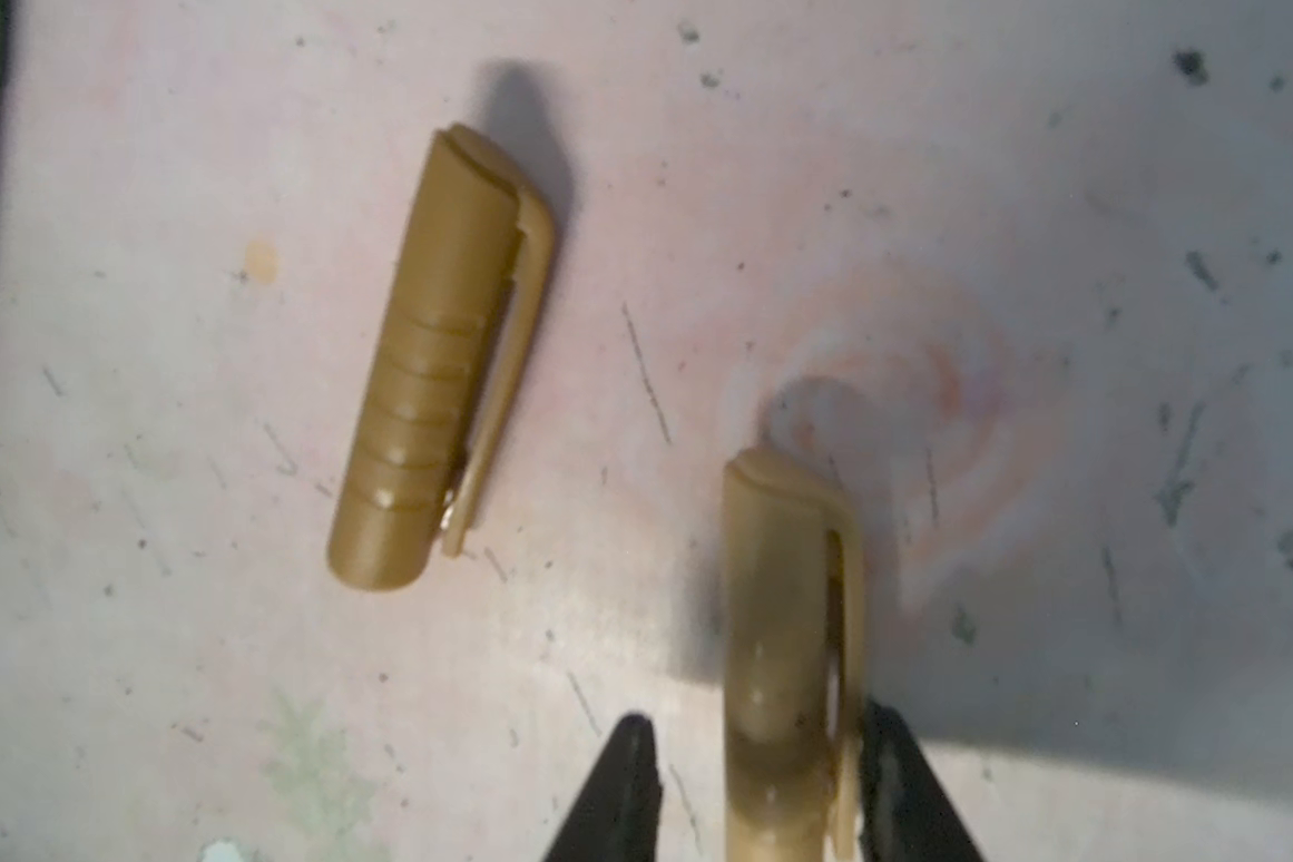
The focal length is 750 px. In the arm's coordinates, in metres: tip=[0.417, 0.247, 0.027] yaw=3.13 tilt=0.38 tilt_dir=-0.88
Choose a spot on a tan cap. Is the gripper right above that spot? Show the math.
Tan cap: at (779, 644)
Where the gripper would land: (741, 752)
Error right in the picture ≈ 0.004 m
Error up in the picture ≈ 0.014 m
Picture right, in the arm's axes = (cos(yaw), sin(yaw)) = (cos(3.13), sin(3.13)) = (-1.000, 0.012)
Picture up, in the arm's axes = (-sin(yaw), cos(yaw)) = (-0.012, -1.000)
Move = error right * picture right + error up * picture up = 0.004 * (-1.000, 0.012) + 0.014 * (-0.012, -1.000) = (-0.004, -0.014) m
Goal = tip + move = (0.417, 0.247) + (-0.004, -0.014) = (0.413, 0.233) m
Distance to move = sqrt((-0.004)^2 + (-0.014)^2) = 0.015 m
Lined up (within 0.02 m)? 0.015 < 0.02, so yes
